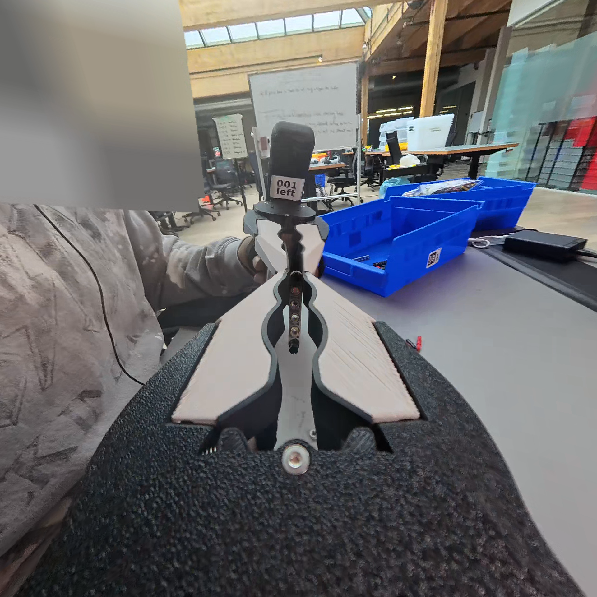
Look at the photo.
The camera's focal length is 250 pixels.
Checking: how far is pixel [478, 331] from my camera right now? 317 mm.
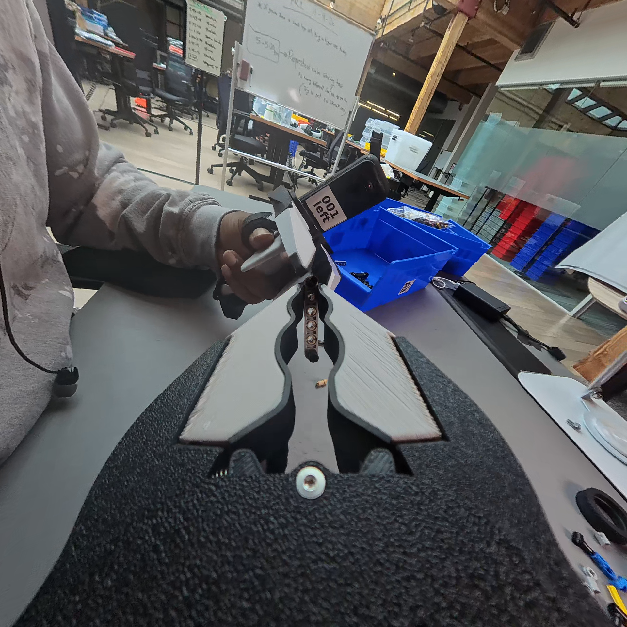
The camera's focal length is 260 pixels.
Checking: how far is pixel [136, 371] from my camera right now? 230 mm.
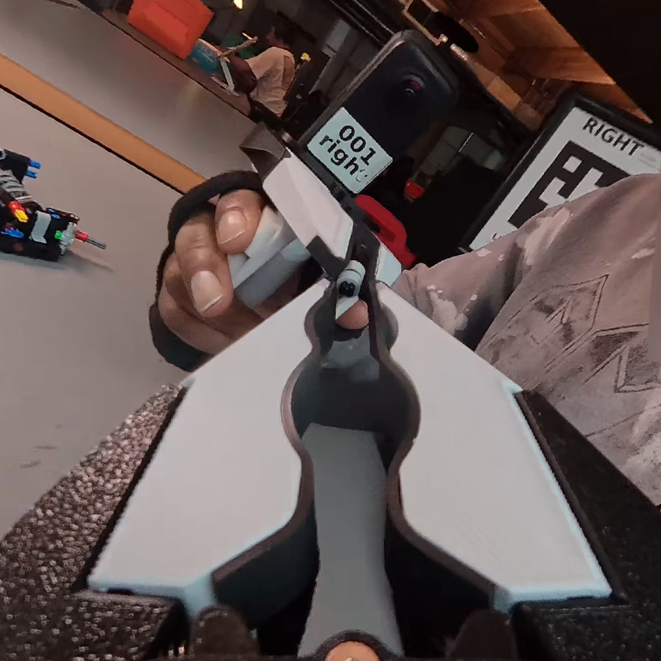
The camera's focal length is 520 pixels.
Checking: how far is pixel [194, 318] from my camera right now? 250 mm.
